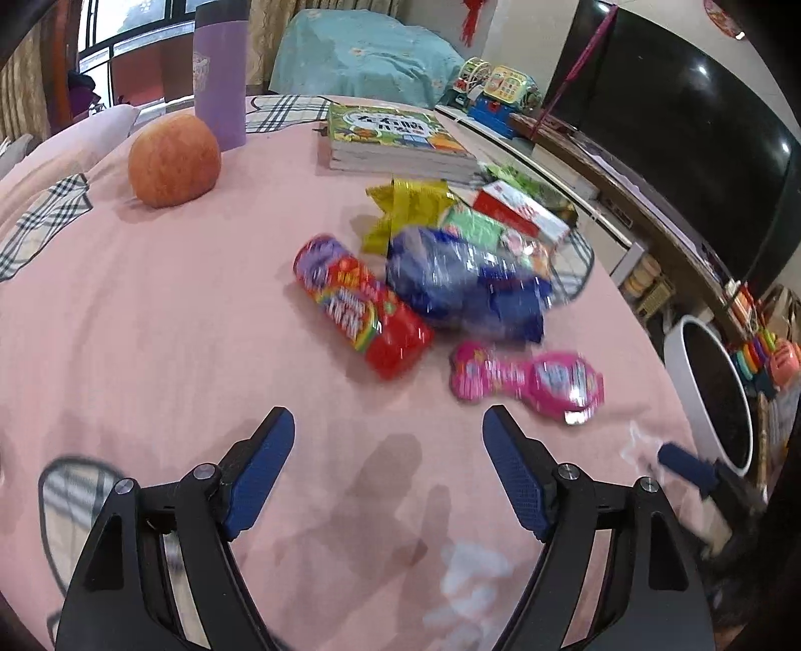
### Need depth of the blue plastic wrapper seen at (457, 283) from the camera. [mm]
150

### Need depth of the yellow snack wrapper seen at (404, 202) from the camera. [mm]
191

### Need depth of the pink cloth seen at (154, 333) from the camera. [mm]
143

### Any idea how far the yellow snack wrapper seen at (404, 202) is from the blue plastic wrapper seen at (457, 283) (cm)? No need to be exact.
8

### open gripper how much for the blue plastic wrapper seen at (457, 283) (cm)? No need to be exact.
4

